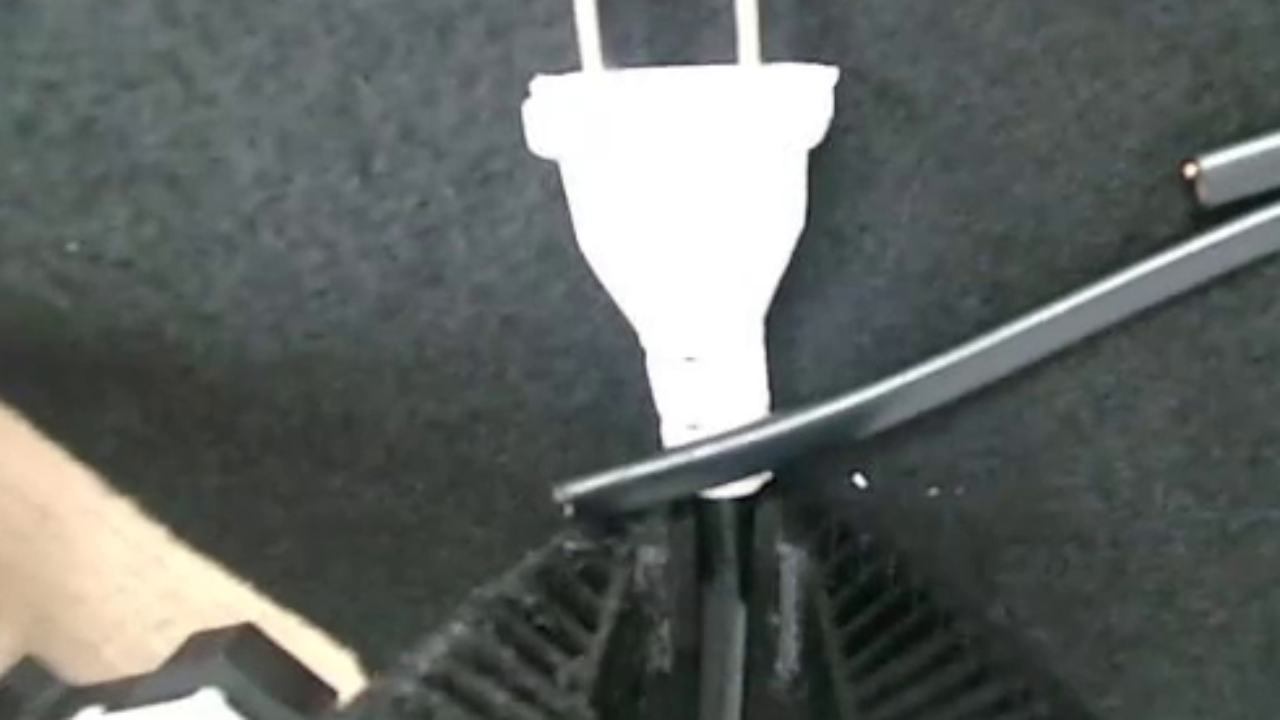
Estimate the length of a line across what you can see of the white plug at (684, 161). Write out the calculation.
Real span ≈ 2.5 cm
Edges: (524, 129), (808, 186)
Apparent span = √((808 − 524)² + (186 − 129)²) = 290 px
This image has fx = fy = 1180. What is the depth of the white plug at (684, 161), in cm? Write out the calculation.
Distance = focal length × real span ÷ apparent span = 1180 × 2.5 ÷ 290 = 10.2 cm
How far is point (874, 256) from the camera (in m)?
0.108
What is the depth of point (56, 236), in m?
0.113
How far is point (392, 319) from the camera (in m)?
0.113
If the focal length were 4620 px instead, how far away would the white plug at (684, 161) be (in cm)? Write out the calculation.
Distance = focal length × real span ÷ apparent span = 4620 × 2.5 ÷ 290 = 39.8 cm
